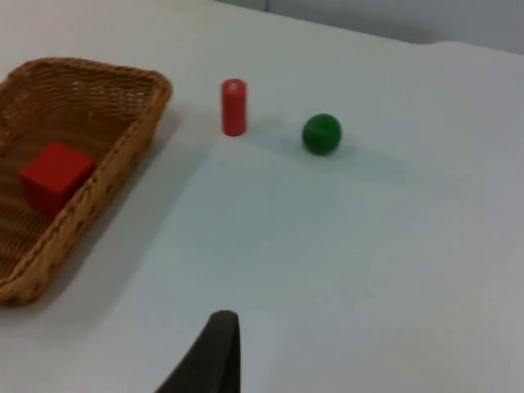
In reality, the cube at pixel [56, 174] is 6.6 centimeters wide.
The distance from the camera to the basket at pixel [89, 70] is 56.7 centimeters.
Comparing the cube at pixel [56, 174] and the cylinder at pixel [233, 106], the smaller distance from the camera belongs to the cube.
